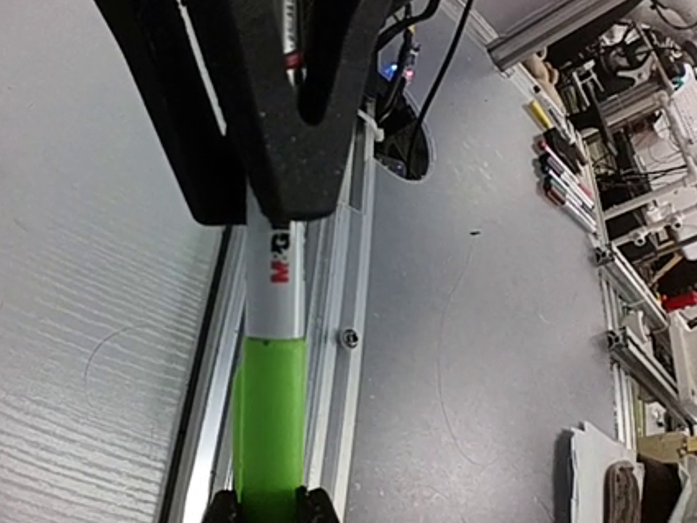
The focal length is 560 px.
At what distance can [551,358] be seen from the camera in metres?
0.499

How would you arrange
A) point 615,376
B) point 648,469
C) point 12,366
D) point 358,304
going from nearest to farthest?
point 12,366
point 358,304
point 615,376
point 648,469

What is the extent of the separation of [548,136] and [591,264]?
17.0cm

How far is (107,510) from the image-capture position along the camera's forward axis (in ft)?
0.633

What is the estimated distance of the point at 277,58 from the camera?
7.8 cm

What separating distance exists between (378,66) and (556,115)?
456mm

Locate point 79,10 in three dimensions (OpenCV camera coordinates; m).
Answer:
(-0.142, -0.135, 0.253)

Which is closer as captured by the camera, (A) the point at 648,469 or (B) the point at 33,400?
(B) the point at 33,400

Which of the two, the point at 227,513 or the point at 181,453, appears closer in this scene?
the point at 227,513

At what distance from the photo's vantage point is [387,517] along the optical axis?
0.939 ft

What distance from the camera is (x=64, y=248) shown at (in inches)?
8.46

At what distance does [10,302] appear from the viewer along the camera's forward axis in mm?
191

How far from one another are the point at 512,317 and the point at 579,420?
0.149 metres

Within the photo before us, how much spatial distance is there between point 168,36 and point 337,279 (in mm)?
236

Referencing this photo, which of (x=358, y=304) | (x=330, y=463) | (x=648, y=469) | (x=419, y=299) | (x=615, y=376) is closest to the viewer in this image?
(x=330, y=463)

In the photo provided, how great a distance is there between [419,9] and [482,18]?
0.262m

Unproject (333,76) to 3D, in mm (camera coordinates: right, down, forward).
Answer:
(-2, -31, 89)

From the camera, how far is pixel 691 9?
164.9 centimetres

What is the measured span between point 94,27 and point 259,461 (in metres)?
0.262

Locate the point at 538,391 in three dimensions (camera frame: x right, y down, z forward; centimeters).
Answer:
(16.6, 11.2, 45.8)

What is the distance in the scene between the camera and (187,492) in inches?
8.37

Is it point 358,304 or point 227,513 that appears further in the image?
point 358,304

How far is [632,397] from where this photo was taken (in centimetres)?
66.3
